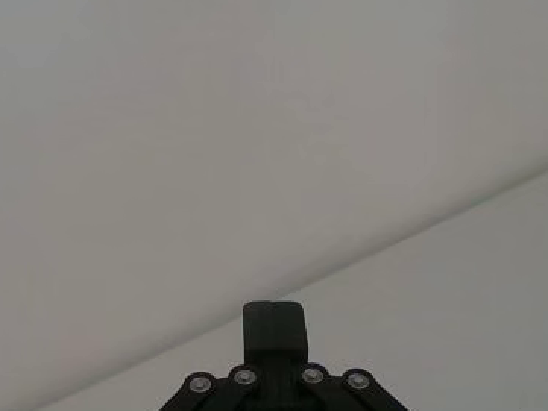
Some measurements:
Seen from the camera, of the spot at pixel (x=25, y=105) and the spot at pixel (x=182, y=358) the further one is the spot at pixel (x=182, y=358).
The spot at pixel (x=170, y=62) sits 0.36 m from the camera.
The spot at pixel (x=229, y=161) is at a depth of 0.41 m.
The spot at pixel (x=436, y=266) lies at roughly 0.49 m from the camera.
